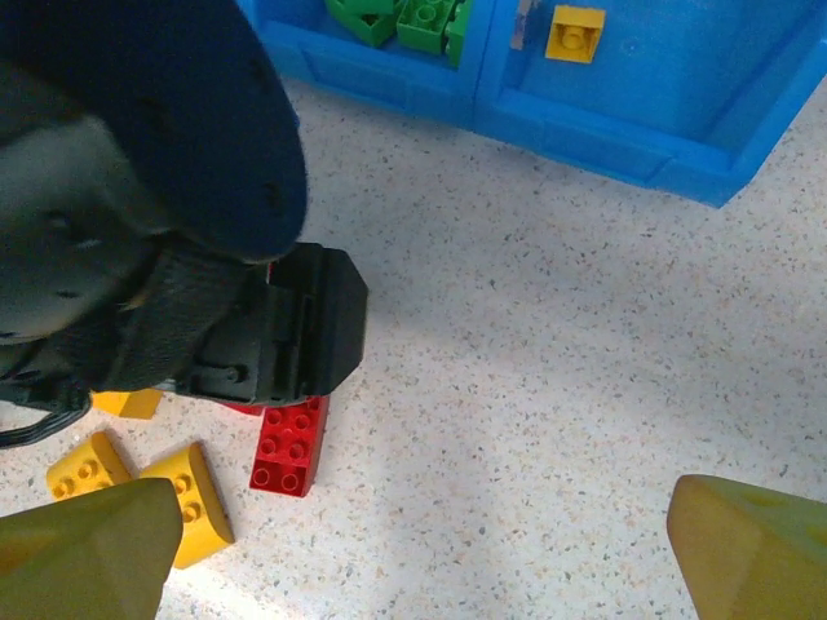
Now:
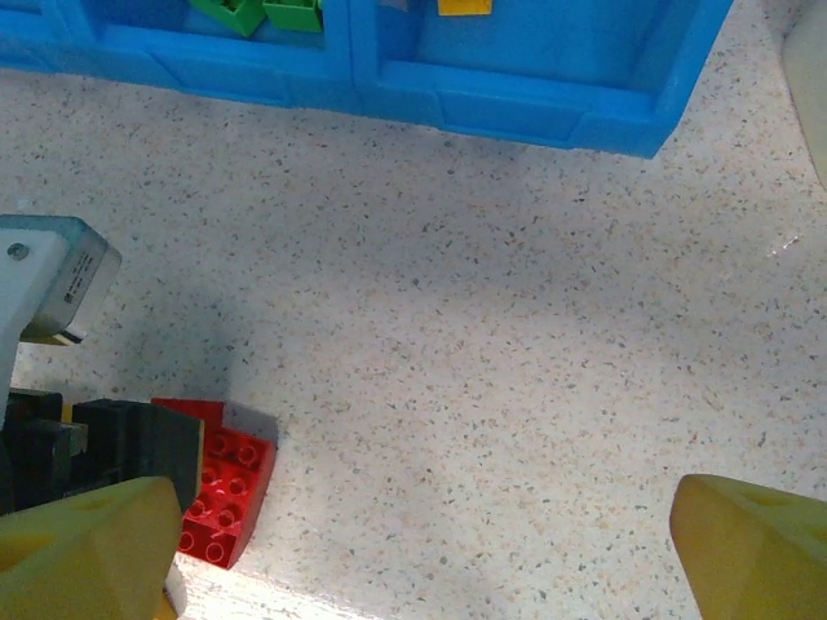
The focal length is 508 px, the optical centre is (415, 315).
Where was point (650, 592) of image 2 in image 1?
[665, 589]
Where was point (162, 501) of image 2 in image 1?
on the gripper
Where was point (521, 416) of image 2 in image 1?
[570, 415]
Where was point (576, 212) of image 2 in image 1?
[643, 245]
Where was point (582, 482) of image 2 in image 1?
[616, 481]
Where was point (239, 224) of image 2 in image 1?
[342, 207]
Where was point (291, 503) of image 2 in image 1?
[352, 457]
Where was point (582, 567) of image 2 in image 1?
[606, 557]
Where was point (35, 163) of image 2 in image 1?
hidden
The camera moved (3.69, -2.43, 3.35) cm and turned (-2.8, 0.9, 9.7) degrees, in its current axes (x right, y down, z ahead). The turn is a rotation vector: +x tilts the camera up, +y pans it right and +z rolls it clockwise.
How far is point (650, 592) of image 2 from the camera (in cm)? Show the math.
Match in image 1: (665, 589)
Lens distortion: small
Without the rotation = (665, 589) rotated by (2.8, -0.9, -9.7) degrees = (689, 512)
Parallax in y = 512 - 592 = -80 px
Pixels from centre = 512 - 315 = 197 px
Depth = (focal length * move down - pixels from centre * move ahead) / parallax = (508 * (-2.43) - 197 * 3.35) / (-80) = (-1234.44 - 659.95) / (-80) = -1894.39 / (-80) = 23.7 cm
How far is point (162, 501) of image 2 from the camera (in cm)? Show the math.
Match in image 1: it moves with the camera, so can't triangulate
Estimated depth: about 8.9 cm
